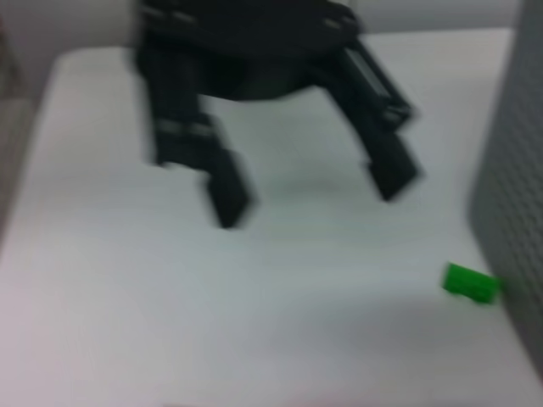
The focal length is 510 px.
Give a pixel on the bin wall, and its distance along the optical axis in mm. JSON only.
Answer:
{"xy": [519, 169], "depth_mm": 279}

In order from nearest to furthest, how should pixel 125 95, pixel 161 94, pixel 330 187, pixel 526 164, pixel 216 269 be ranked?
pixel 161 94 → pixel 526 164 → pixel 216 269 → pixel 330 187 → pixel 125 95

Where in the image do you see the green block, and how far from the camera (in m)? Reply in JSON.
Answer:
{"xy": [470, 282], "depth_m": 0.310}

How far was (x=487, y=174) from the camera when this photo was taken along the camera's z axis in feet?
1.047

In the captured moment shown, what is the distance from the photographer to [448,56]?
0.531 metres

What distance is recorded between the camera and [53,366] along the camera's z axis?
0.943ft

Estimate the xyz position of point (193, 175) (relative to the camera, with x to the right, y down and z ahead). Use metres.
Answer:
(-0.065, -0.024, 0.400)

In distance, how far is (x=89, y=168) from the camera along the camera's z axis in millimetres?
406

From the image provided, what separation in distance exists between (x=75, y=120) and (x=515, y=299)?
370mm

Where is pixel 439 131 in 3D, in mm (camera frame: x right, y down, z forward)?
(138, -64, 439)

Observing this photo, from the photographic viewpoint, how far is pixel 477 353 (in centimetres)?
29.2

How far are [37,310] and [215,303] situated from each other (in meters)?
0.107

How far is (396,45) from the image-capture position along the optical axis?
0.546m

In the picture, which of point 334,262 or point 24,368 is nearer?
point 24,368

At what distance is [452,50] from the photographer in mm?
539

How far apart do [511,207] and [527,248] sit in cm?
2.6

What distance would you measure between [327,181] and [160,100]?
216mm

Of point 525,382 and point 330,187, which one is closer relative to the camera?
point 525,382

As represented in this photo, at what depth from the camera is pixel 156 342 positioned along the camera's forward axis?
297mm
